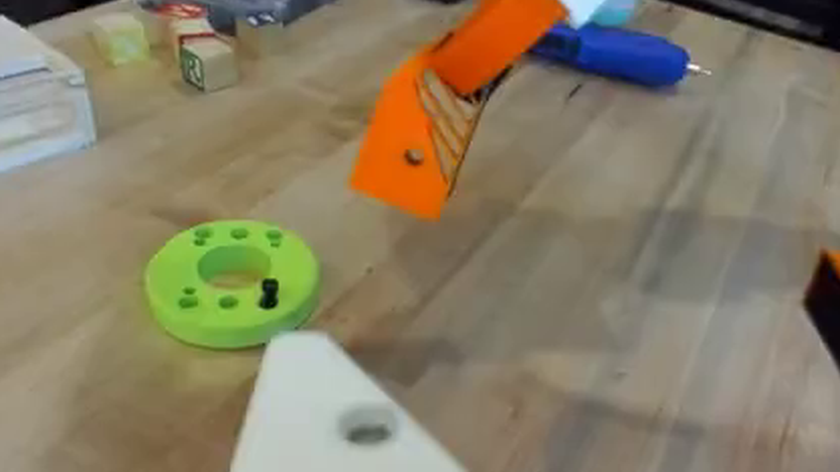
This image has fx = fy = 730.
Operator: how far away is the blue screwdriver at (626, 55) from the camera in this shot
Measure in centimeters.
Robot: It's about 68 cm away.
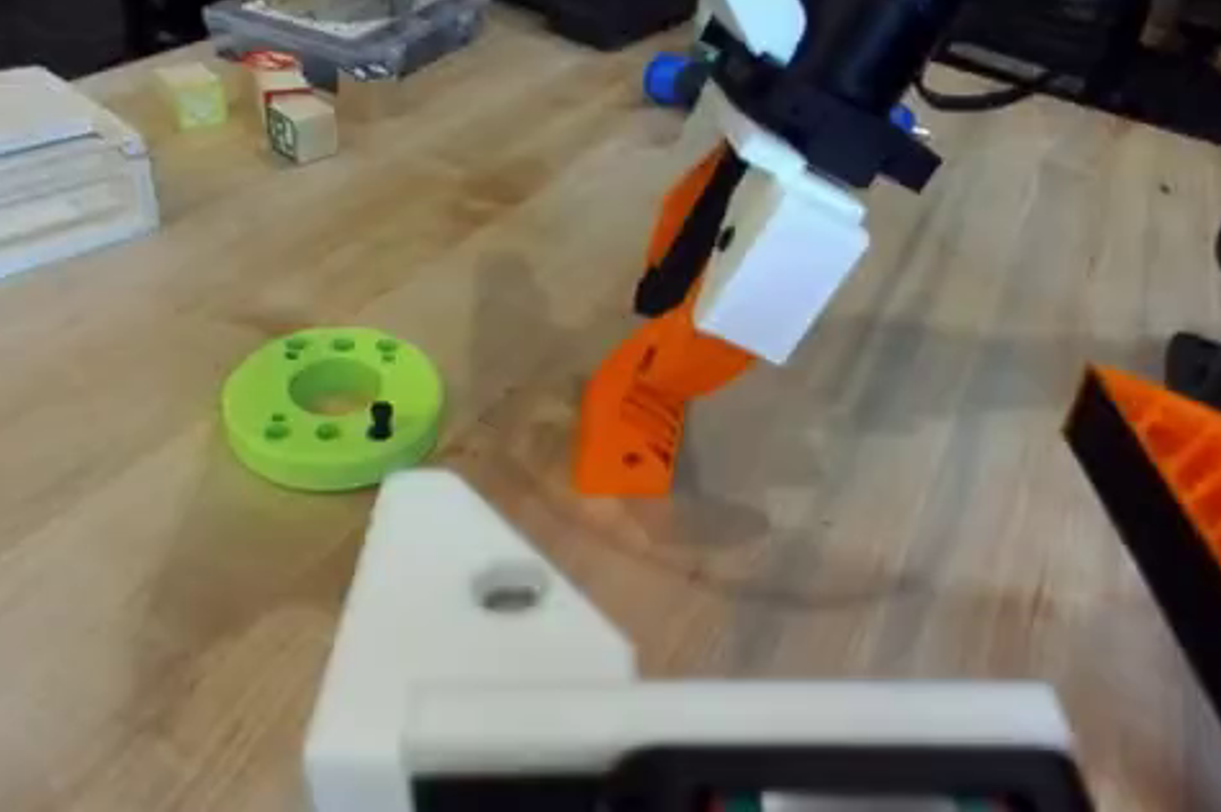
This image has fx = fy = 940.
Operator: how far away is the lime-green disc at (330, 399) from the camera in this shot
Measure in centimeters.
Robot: It's about 41 cm away.
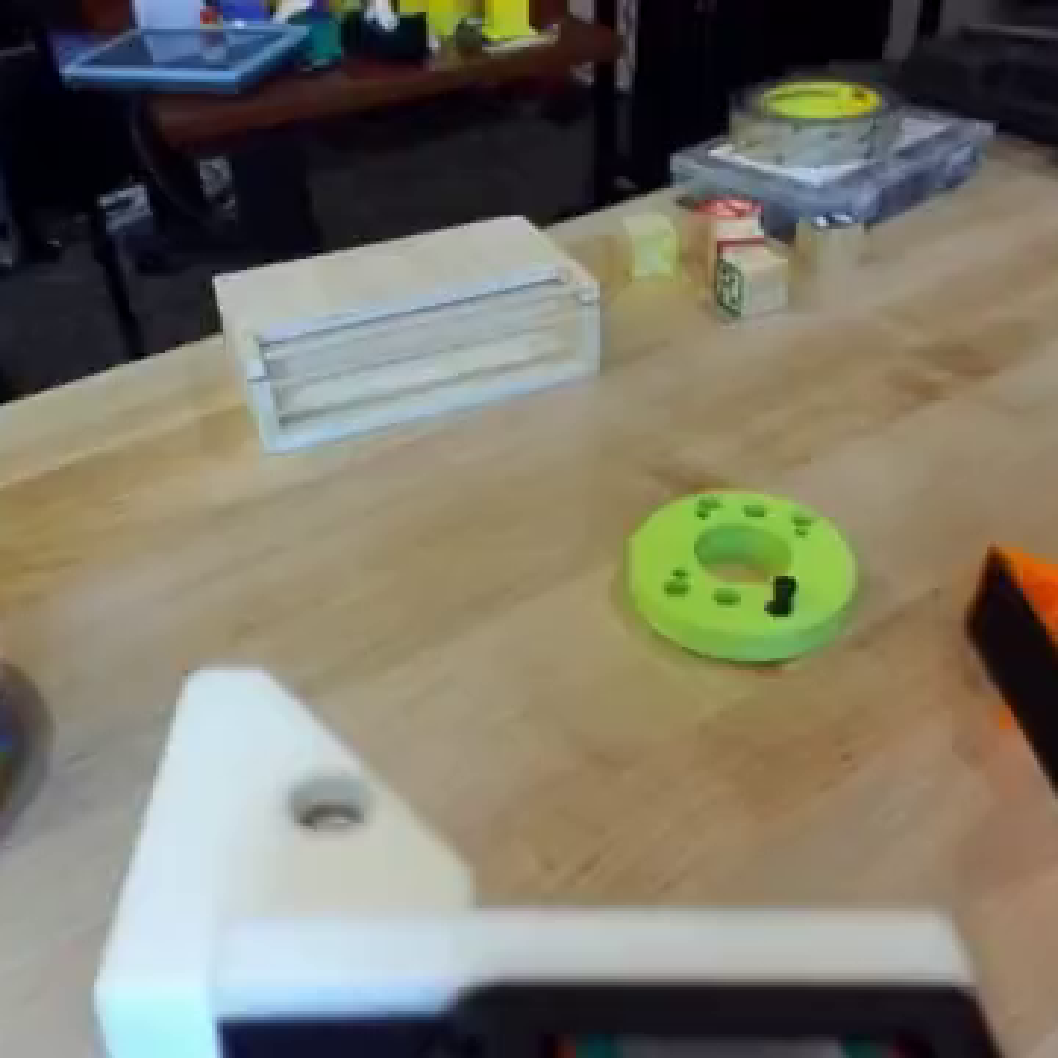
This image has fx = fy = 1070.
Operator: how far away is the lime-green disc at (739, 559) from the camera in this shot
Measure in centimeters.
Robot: It's about 45 cm away.
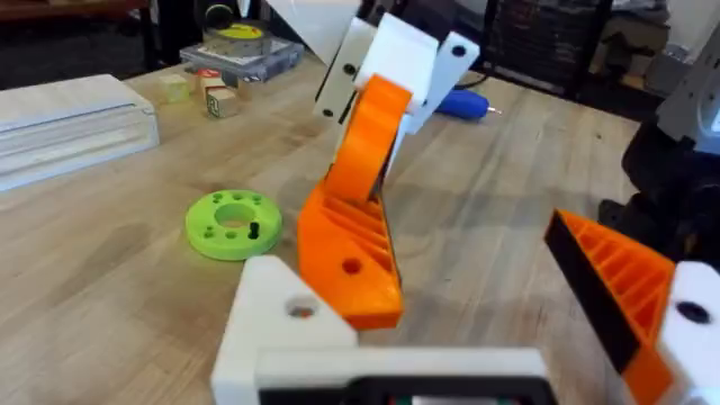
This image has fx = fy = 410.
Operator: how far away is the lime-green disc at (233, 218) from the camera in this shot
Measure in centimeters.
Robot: It's about 41 cm away.
